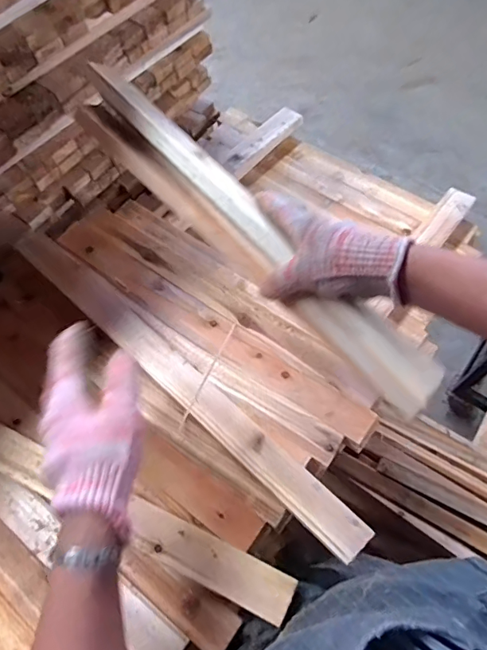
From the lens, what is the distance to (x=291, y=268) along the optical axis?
16.40 inches

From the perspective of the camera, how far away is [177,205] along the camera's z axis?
1.601 ft

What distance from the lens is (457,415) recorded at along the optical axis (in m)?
2.124

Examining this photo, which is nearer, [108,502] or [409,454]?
[108,502]

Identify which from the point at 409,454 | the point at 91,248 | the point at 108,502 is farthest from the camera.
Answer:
the point at 409,454

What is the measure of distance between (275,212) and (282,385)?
208 mm

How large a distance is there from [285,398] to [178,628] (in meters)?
0.254

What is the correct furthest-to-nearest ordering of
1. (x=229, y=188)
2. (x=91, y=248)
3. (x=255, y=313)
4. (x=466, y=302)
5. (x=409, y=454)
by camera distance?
(x=409, y=454) → (x=91, y=248) → (x=255, y=313) → (x=229, y=188) → (x=466, y=302)

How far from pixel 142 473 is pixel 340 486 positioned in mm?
889

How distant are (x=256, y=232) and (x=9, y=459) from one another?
36.7cm

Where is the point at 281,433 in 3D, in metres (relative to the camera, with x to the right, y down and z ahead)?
(0.043, 0.124, 0.518)

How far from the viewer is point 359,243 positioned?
1.267ft

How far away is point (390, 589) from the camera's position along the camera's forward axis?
319 mm

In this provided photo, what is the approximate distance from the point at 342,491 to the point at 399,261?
1033 millimetres

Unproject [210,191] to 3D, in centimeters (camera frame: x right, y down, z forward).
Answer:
(-3.4, -13.8, 47.0)

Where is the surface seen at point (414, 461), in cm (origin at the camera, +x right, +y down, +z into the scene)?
(46.4, 36.9, 122.8)

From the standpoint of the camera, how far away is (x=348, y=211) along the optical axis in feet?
2.440

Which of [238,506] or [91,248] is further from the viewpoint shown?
[91,248]

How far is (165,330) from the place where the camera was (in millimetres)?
581

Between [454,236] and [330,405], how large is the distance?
1.209ft

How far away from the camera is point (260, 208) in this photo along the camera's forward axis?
47.5 cm

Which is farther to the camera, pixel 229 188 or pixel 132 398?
pixel 229 188

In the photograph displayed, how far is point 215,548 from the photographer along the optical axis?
0.451 meters
